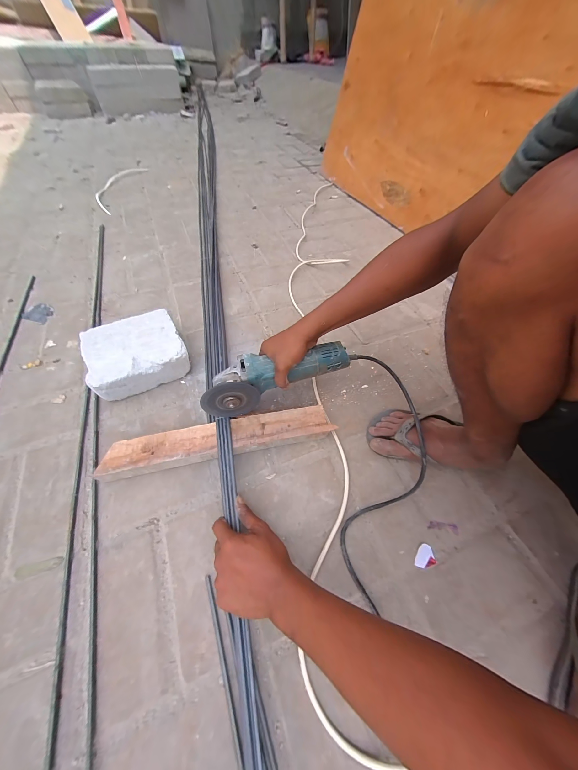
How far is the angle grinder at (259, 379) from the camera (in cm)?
46.0
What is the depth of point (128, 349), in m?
0.512
